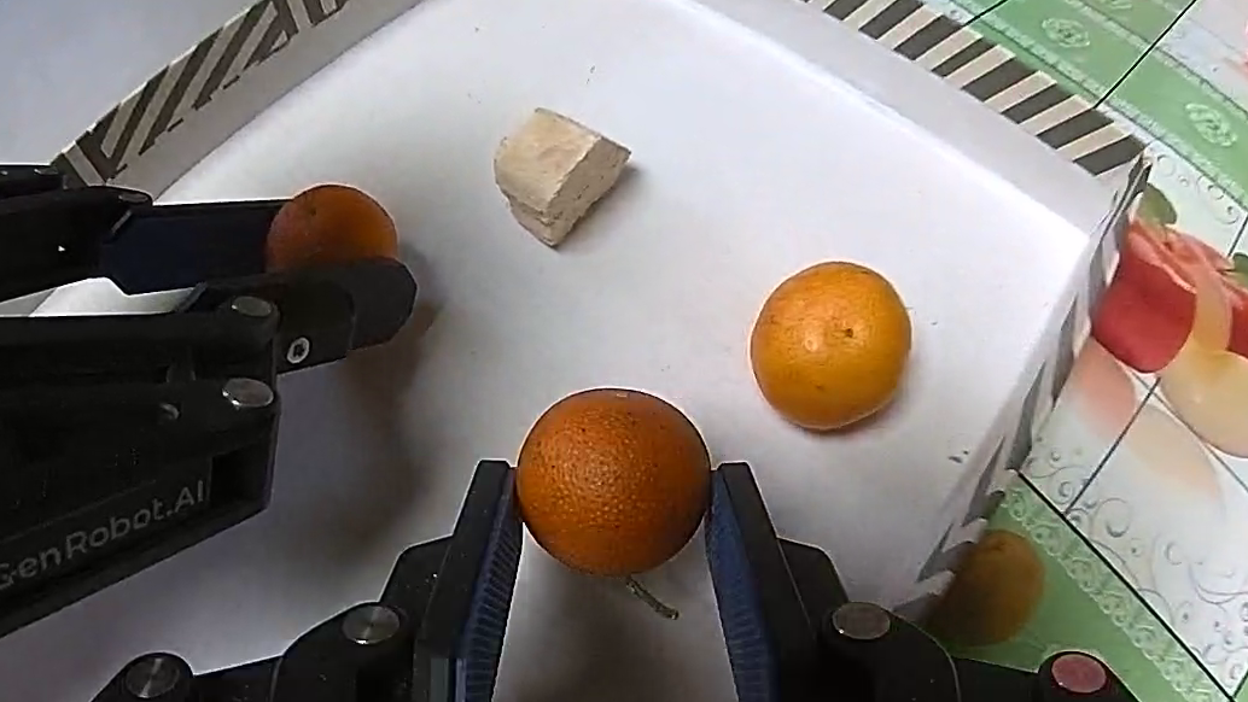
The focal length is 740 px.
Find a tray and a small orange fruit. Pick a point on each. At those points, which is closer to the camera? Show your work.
Tray: at (812, 117), depth ≈ 20.0 cm
Small orange fruit: at (832, 329), depth ≈ 13.5 cm
Comparison: 13.5 < 20.0
Answer: small orange fruit
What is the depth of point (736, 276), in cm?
17.4
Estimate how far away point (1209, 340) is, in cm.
15.6
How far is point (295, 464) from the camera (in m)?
0.154
